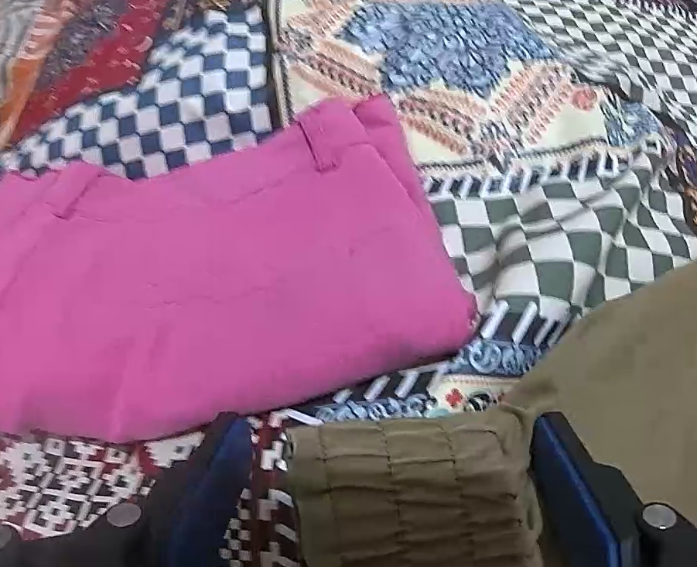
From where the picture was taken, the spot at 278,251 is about 0.20m away.
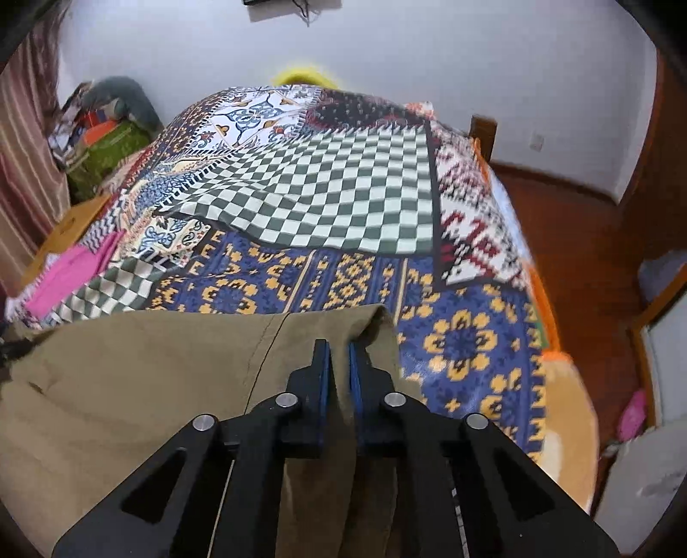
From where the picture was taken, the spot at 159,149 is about 0.38m away.
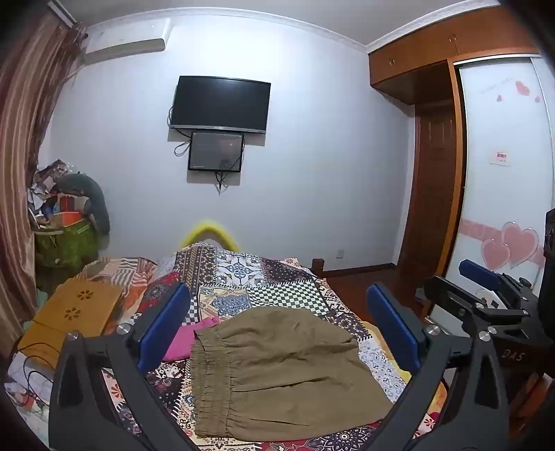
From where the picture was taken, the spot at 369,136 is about 1.86m away.
